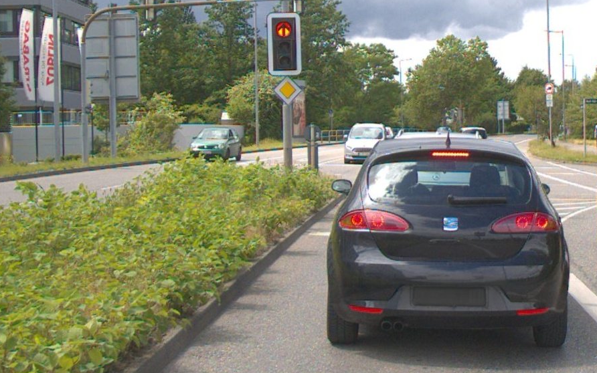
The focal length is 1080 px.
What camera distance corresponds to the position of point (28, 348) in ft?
18.7

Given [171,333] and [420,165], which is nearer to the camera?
[171,333]

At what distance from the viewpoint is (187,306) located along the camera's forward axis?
8185mm

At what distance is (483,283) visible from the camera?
23.2 ft

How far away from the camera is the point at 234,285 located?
972 centimetres

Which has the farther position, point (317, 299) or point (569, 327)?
point (317, 299)

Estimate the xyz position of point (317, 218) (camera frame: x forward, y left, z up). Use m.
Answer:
(18.03, -0.32, -0.50)

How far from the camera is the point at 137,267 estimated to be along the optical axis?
317 inches

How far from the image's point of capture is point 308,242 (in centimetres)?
1469

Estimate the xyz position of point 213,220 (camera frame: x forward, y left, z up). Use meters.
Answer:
(10.91, 0.83, -0.32)

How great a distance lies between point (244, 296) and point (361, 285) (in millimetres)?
3053

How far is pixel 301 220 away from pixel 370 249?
899cm

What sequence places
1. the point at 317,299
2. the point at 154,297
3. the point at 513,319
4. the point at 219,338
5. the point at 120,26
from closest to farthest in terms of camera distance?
the point at 154,297 → the point at 513,319 → the point at 219,338 → the point at 317,299 → the point at 120,26

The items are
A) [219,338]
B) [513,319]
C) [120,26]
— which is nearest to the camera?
[513,319]

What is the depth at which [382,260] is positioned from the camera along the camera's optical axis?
7171 mm

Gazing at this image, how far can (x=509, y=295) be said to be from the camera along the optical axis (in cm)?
705

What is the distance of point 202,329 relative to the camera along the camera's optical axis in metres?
8.21

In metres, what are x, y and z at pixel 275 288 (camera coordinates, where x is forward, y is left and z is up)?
(10.54, 0.22, -0.93)

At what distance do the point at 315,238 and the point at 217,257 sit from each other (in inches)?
274

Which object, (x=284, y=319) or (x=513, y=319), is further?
(x=284, y=319)

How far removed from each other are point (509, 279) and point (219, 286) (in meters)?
3.25

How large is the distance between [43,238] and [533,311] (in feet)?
14.3

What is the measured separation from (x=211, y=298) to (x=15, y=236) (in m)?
2.14
